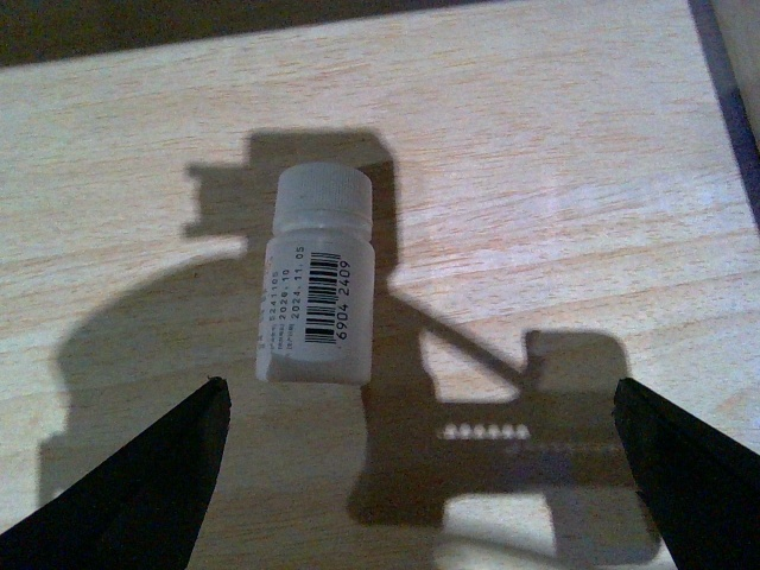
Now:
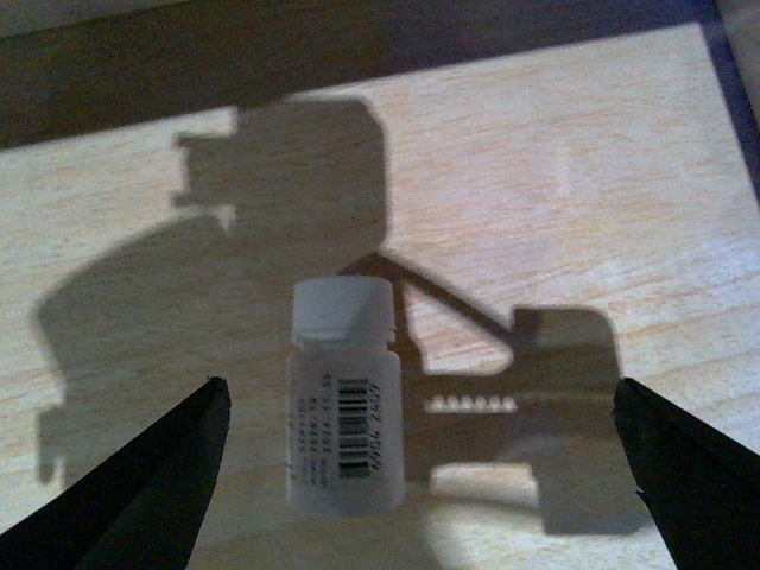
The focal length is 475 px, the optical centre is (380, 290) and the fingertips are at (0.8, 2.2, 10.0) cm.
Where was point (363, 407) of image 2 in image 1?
[333, 280]
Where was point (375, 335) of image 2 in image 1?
[351, 222]
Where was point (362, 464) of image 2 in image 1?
[328, 332]
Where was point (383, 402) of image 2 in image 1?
[353, 279]
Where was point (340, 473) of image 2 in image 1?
[305, 337]
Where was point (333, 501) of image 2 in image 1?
[296, 364]
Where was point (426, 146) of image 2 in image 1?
[416, 74]
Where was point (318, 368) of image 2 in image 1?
[293, 243]
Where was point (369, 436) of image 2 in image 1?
[337, 307]
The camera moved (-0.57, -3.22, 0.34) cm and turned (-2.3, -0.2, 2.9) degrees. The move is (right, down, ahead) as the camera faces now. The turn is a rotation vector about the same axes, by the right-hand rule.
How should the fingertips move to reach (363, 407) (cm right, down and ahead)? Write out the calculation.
Match in image 1: (333, 280)
Lens distortion: small
Corrected for the turn = (333, 280) rotated by (2.3, 0.2, -2.9) degrees = (334, 263)
Disparity in y = 263 − 407 = -144 px
Pixels from centre = 263 − 290 = -27 px
Depth = (focal length × move down − pixels from centre × move ahead) ÷ disparity = (475 × (-3.22) − (-27) × 0.34) ÷ (-144) = (-1529.5 − (-9.18)) ÷ (-144) = -1520.32 ÷ (-144) = 10.6 cm
Right of the camera = (x − centre x) × depth ÷ focal length = (363 − 380) × 10.6 ÷ 475 = -0.4 cm
Down from the camera = (y − centre y) × depth ÷ focal length = (407 − 290) × 10.6 ÷ 475 = 2.6 cm
Offset = (right, down, depth) − fingertips = (-0.4, 2.6, 10.6) − (0.8, 2.2, 10.0) = (-1.2, 0.4, 0.6) cm
Between the fingers? yes
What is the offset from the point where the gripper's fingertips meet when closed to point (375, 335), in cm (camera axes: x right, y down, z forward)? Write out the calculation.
Match in image 1: (351, 222)
Lens distortion: small
Corrected for the turn = (351, 222) rotated by (2.3, 0.2, -2.9) degrees = (349, 204)
Disparity in y = 204 − 335 = -131 px
Pixels from centre = 204 − 290 = -86 px
Depth = (focal length × move down − pixels from centre × move ahead) ÷ disparity = (475 × (-3.22) − (-86) × 0.34) ÷ (-131) = (-1529.5 − (-29.24)) ÷ (-131) = -1500.26 ÷ (-131) = 11.5 cm
Right of the camera = (x − centre x) × depth ÷ focal length = (375 − 380) × 11.5 ÷ 475 = -0.1 cm
Down from the camera = (y − centre y) × depth ÷ focal length = (335 − 290) × 11.5 ÷ 475 = 1.1 cm
Offset = (right, down, depth) − fingertips = (-0.1, 1.1, 11.5) − (0.8, 2.2, 10.0) = (-0.9, -1.1, 1.5) cm
Between the fingers? no
